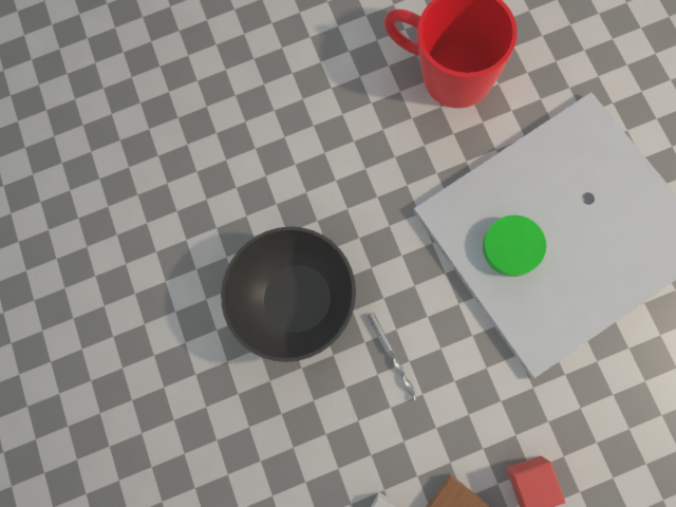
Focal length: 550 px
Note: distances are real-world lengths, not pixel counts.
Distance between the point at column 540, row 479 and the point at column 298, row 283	24.7 centimeters
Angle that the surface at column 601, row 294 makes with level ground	0 degrees
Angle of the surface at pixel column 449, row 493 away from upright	90 degrees
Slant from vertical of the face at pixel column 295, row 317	90 degrees
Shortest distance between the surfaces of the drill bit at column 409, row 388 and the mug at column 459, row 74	19.9 centimeters
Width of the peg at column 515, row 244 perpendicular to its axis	5.0 centimeters
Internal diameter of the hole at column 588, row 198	1.1 centimeters
